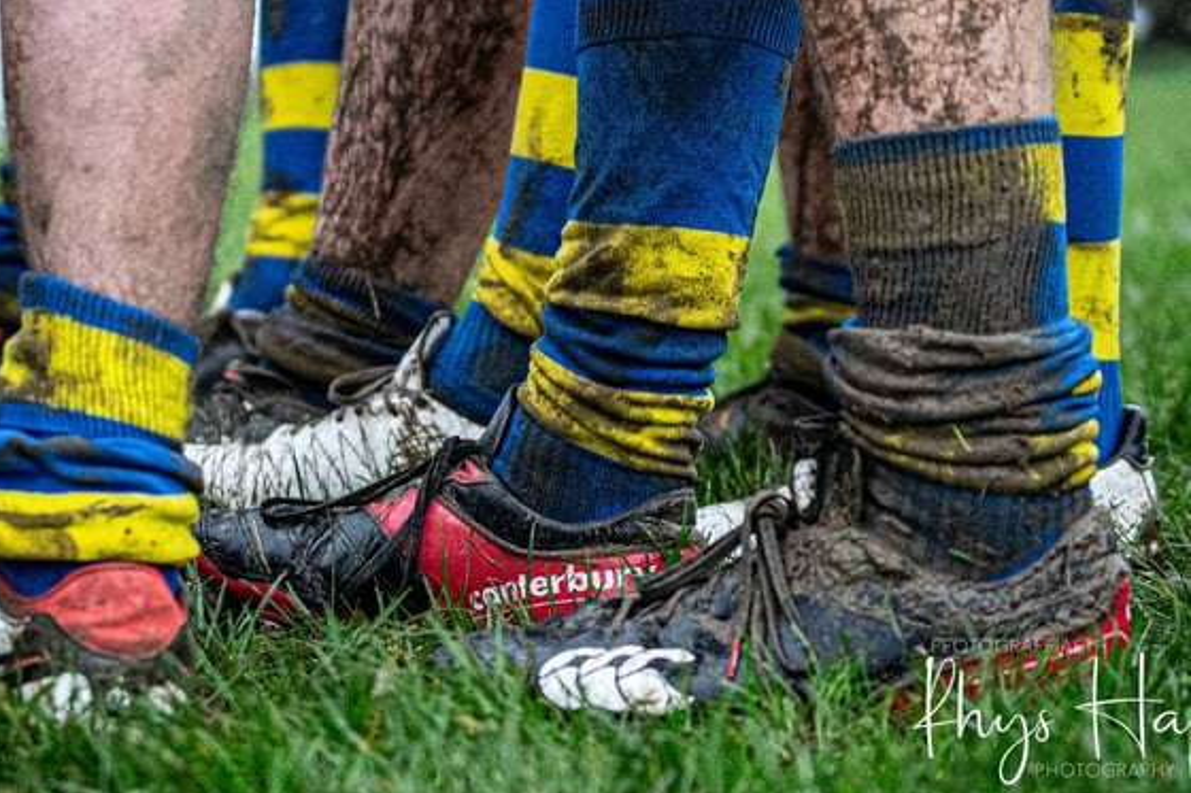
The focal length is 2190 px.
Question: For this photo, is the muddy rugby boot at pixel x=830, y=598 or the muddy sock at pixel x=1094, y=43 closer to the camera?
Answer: muddy rugby boot

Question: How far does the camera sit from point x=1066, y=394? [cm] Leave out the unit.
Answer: 84.9

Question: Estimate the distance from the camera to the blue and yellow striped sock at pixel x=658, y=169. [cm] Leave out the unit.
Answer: 98.9

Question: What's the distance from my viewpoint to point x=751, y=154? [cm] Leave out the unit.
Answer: 100.5

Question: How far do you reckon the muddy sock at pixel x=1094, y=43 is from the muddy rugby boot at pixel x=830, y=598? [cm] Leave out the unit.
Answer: 35.9

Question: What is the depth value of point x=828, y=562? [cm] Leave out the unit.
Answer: 88.6

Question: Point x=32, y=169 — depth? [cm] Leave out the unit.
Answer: 88.8

